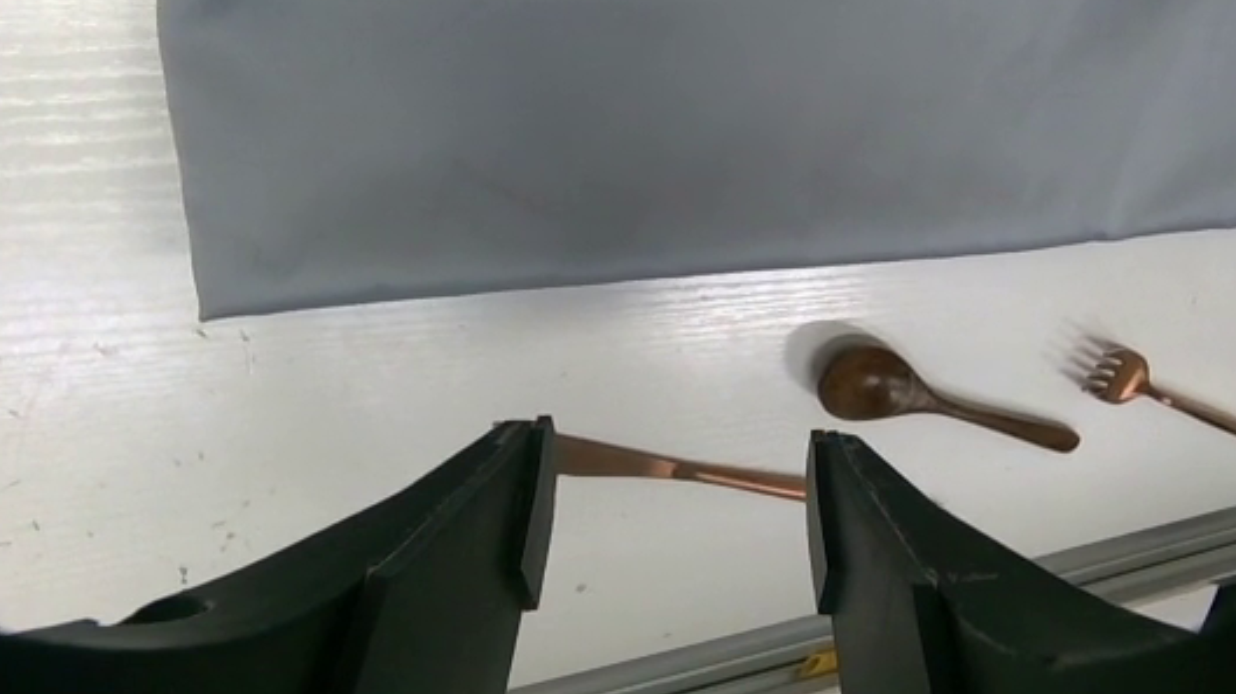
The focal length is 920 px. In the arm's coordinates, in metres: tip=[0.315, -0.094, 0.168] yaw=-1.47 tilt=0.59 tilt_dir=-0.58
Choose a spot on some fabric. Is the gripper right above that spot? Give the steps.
Fabric: at (522, 31)
Going straight down, the gripper lands at: (508, 212)
Error right in the picture ≈ 0.008 m
Error up in the picture ≈ 0.049 m
Picture right, in the arm's axes = (cos(yaw), sin(yaw)) = (cos(-1.47), sin(-1.47)) = (0.101, -0.995)
Picture up, in the arm's axes = (-sin(yaw), cos(yaw)) = (0.995, 0.101)
Move = error right × picture right + error up × picture up = 0.008 × (0.101, -0.995) + 0.049 × (0.995, 0.101) = (0.050, -0.003) m
Target = tip + move = (0.315, -0.094) + (0.050, -0.003) = (0.365, -0.097) m
Distance to move = √(0.050² + (-0.003)²) = 0.050 m
Lined up (within 0.02 m)? 0.050 ≥ 0.02, so no
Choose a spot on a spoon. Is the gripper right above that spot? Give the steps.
Spoon: at (865, 384)
Going straight down, the gripper lands at: (508, 212)
Error right in the picture ≈ 0.128 m
Error up in the picture ≈ -0.083 m
Picture right, in the arm's axes = (cos(yaw), sin(yaw)) = (cos(-1.47), sin(-1.47)) = (0.101, -0.995)
Picture up, in the arm's axes = (-sin(yaw), cos(yaw)) = (0.995, 0.101)
Move = error right × picture right + error up × picture up = 0.128 × (0.101, -0.995) + (-0.083) × (0.995, 0.101) = (-0.070, -0.136) m
Target = tip + move = (0.315, -0.094) + (-0.070, -0.136) = (0.245, -0.230) m
Distance to move = √((-0.070)² + (-0.136)²) = 0.153 m
Lined up (within 0.02 m)? 0.153 ≥ 0.02, so no
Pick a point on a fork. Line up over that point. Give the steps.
Fork: at (1120, 372)
Going straight down, the gripper lands at: (508, 212)
Error right in the picture ≈ 0.273 m
Error up in the picture ≈ -0.110 m
Picture right, in the arm's axes = (cos(yaw), sin(yaw)) = (cos(-1.47), sin(-1.47)) = (0.101, -0.995)
Picture up, in the arm's axes = (-sin(yaw), cos(yaw)) = (0.995, 0.101)
Move = error right × picture right + error up × picture up = 0.273 × (0.101, -0.995) + (-0.110) × (0.995, 0.101) = (-0.082, -0.283) m
Target = tip + move = (0.315, -0.094) + (-0.082, -0.283) = (0.233, -0.377) m
Distance to move = √((-0.082)² + (-0.283)²) = 0.295 m
Lined up before moving (within 0.02 m)? 0.295 ≥ 0.02, so no
